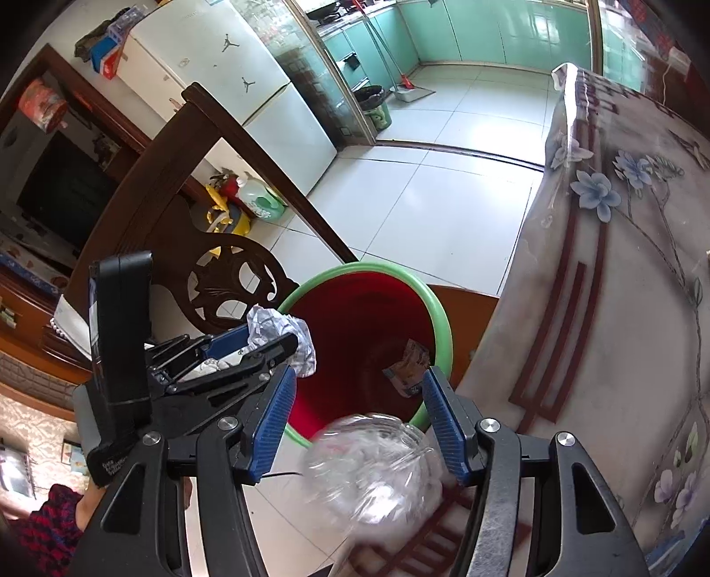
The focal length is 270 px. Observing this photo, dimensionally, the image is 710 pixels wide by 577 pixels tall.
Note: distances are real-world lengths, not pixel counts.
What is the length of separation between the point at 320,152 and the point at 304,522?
6.274ft

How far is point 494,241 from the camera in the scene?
96.9 cm

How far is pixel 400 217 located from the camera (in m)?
1.204

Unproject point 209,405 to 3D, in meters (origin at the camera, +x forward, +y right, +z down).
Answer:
(0.121, -0.077, 0.055)

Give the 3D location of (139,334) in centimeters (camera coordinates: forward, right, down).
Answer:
(9.1, -9.4, 1.5)

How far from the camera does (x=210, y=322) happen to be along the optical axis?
0.372 meters

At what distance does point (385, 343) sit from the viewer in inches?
20.28

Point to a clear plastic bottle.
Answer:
(377, 466)

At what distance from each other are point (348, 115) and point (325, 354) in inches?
60.21

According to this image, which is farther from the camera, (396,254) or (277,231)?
(277,231)

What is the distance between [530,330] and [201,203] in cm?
193.7

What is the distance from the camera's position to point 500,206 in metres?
1.008

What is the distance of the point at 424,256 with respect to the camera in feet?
3.524

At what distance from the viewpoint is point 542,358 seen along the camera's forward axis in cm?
15.5

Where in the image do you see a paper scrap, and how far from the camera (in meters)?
(408, 366), 0.495 meters

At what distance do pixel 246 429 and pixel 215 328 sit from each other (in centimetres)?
35.8

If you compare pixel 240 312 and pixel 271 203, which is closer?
pixel 240 312

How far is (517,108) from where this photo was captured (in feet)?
3.903
